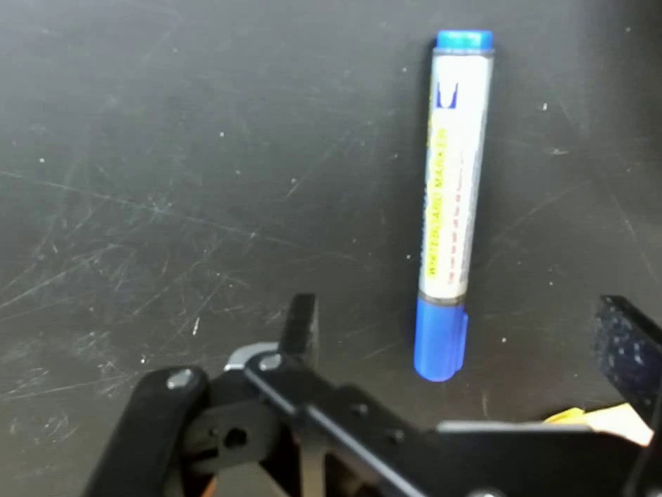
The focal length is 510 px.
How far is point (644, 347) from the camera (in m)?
0.132
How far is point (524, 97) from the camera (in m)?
0.175
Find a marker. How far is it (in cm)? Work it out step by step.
Location: (451, 189)
Edges: (439, 381), (464, 30)
Apparent size = √((464 − 439)² + (381 − 30)²) = 352 px
True size ≈ 12.8 cm
Distance from the camera = focal length × true size / apparent size = 510 × 12.8 / 352 = 18.5 cm
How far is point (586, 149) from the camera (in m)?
0.182
